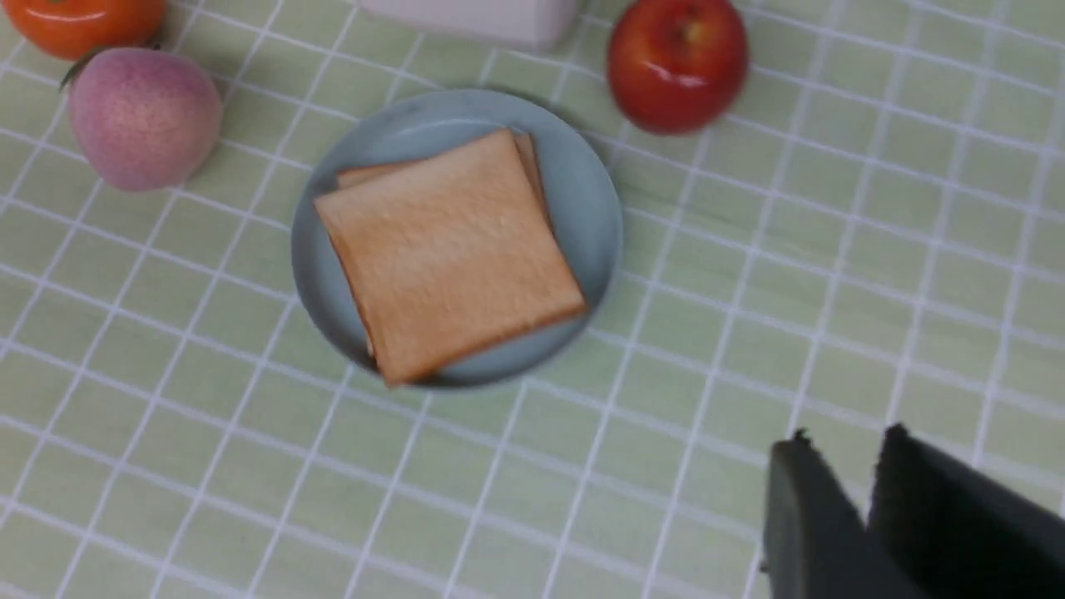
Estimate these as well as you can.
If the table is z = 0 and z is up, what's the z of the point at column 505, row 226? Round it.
4 cm.
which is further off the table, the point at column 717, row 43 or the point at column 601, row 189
The point at column 717, row 43.
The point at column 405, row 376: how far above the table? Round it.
3 cm.
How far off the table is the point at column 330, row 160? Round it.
2 cm.
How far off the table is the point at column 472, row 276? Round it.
3 cm.
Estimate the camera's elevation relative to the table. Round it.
41 cm.
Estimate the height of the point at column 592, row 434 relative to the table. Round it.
0 cm.
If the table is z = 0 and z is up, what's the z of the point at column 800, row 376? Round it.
0 cm.
